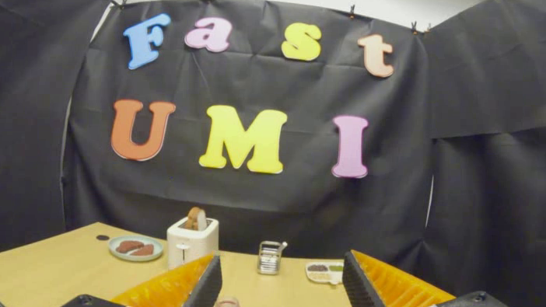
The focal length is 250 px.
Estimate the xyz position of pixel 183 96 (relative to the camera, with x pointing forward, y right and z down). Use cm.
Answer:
(110.3, -41.2, -30.1)

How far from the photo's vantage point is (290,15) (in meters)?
1.194

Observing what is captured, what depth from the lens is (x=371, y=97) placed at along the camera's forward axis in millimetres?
1086

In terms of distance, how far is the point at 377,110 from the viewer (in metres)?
1.057

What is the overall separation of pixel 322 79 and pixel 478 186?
2.839ft

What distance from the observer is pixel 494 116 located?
26.92 inches

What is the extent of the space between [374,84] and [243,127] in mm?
654

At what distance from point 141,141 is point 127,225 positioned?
0.446 metres

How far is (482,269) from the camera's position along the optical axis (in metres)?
0.593

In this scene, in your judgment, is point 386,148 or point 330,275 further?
point 386,148

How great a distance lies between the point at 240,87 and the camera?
1.116 metres

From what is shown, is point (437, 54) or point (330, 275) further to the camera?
point (437, 54)

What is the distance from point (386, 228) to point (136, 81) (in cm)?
144.0

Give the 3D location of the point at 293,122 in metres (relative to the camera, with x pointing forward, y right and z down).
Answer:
(1.082, 0.087, -0.153)

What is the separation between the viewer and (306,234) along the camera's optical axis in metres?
0.993

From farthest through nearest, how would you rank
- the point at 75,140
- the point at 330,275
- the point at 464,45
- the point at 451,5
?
the point at 451,5 > the point at 75,140 > the point at 464,45 > the point at 330,275

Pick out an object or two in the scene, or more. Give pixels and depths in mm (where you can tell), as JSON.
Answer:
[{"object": "pale toaster", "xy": [191, 241], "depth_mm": 631}, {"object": "small metal holder", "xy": [269, 256], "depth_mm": 739}, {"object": "round plate", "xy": [135, 248], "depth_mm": 711}, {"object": "bench", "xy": [48, 274]}, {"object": "shallow tray", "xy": [326, 271], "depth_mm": 706}]

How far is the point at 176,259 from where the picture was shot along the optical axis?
62.3 cm
